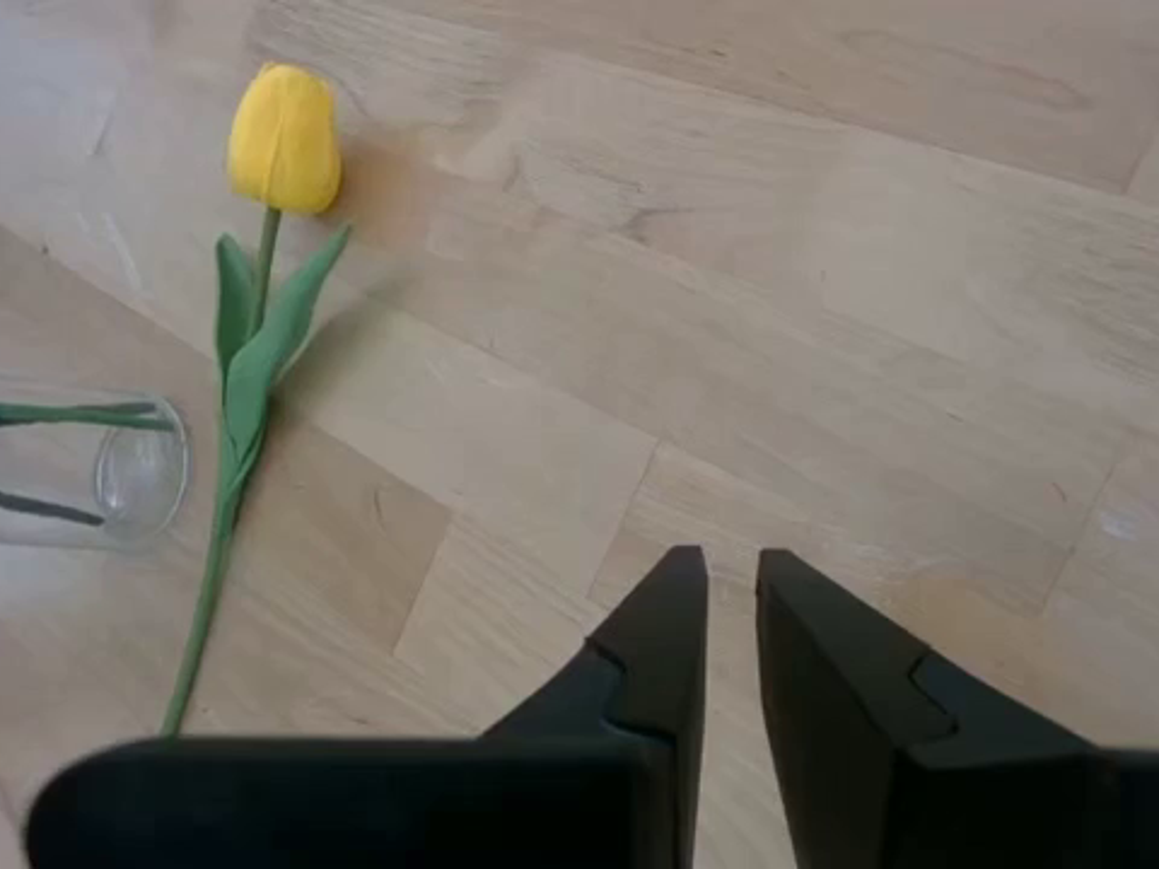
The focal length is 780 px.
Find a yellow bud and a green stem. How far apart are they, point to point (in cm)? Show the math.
Yellow bud: at (283, 146), depth ≈ 24.6 cm
Green stem: at (274, 213), depth ≈ 26.9 cm
Offset in the image plane ≈ 2.1 cm
Depth offset = 26.9 − 24.6 = 2.3 cm
Distance = √(offset in the image plane² + depth offset²) = √(2.1² + 2.3²) = 3.1 cm
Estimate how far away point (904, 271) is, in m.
0.19
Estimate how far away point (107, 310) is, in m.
0.32
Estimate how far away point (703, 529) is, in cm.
20.3
